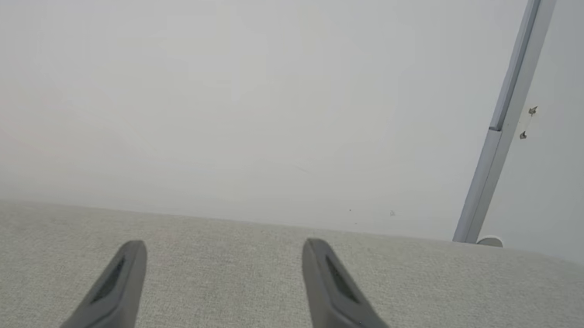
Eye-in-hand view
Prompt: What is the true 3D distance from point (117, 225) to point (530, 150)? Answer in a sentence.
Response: From point (117, 225) to point (530, 150) it is 25.2 inches.

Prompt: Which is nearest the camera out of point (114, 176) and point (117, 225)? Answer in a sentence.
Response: Weighing point (114, 176) against point (117, 225) for camera distance, the nearer is point (117, 225).

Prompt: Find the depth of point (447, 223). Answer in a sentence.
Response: The photo places point (447, 223) at a depth of 26.7 inches.

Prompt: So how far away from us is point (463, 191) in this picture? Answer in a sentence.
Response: Looking through the camera, point (463, 191) is about 26.0 inches away.

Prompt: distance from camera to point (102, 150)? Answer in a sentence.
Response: The z-distance from the camera to point (102, 150) is 24.0 inches.

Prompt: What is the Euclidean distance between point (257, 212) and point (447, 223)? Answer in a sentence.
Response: The distance from point (257, 212) to point (447, 223) is 12.1 inches.

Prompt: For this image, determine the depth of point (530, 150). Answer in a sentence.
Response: The estimated depth of point (530, 150) from the camera is 27.1 inches.

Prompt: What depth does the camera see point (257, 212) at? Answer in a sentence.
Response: The z-distance from the camera to point (257, 212) is 26.0 inches.

